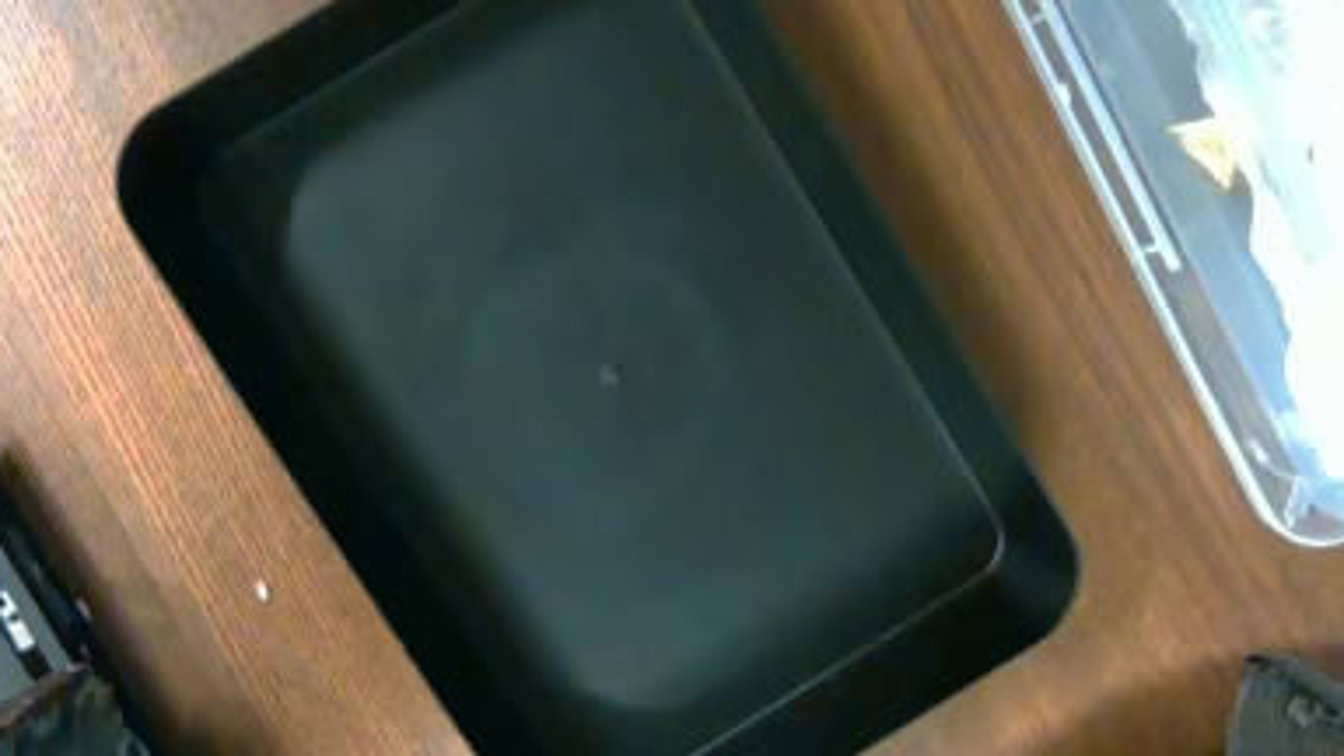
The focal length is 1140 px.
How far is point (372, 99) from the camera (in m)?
0.358
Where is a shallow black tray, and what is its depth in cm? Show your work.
Pixel: (498, 211)
Endpoints: (334, 537), (868, 209)
Span in pixels = √((868 - 334)² + (537 - 209)²) = 627 px
Real span ≈ 19.7 cm
Distance from the camera = focal length × real span / span in pixels = 1140 × 19.7 / 627 = 35.8 cm
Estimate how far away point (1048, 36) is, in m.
0.372
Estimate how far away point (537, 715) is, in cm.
37.3
